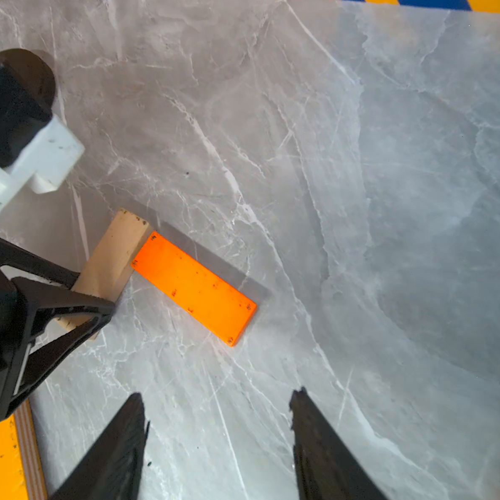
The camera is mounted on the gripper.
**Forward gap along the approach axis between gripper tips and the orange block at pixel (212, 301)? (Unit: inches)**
3.3 in.

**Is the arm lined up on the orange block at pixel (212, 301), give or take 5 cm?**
Yes.

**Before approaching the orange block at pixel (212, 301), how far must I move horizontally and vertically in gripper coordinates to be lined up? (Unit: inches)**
0.2 in to the left; 0.8 in down.

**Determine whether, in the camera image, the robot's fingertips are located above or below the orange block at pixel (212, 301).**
Below.

